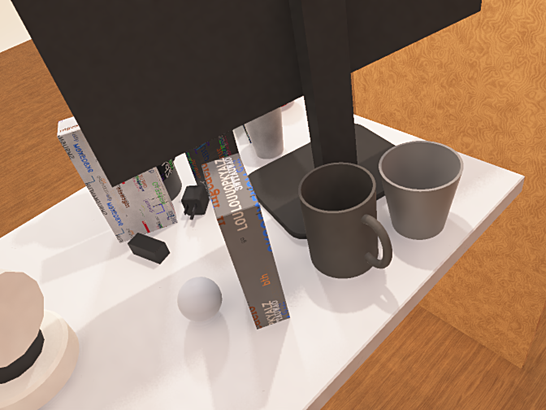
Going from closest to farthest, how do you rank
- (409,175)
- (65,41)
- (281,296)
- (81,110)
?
(65,41) → (81,110) → (281,296) → (409,175)

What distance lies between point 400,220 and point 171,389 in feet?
1.04

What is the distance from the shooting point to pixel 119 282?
601 millimetres

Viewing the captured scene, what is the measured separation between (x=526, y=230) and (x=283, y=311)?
2.527 ft

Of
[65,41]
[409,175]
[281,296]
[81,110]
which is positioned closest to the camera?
[65,41]

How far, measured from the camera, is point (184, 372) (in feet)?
1.60

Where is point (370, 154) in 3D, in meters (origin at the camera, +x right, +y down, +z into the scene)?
(0.145, -0.074, 0.685)

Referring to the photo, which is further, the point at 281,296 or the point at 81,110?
the point at 281,296

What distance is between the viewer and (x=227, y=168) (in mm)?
445

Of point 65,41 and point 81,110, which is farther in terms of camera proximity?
point 81,110

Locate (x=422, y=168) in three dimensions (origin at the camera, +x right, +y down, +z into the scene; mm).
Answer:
(185, -45, 574)

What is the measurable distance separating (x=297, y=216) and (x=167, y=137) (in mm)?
206

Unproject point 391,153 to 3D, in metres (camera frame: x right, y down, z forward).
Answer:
(0.142, -0.062, 0.556)

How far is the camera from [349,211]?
470mm

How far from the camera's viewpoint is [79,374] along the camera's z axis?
1.674 feet

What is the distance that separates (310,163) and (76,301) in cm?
37.5

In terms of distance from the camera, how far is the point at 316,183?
1.768 ft

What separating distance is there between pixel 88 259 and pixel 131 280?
87 mm

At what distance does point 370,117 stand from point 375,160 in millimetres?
562

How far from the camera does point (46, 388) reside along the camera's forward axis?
0.48 m

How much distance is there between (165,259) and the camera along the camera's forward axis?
61.6 cm

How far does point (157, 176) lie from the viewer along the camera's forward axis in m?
0.61
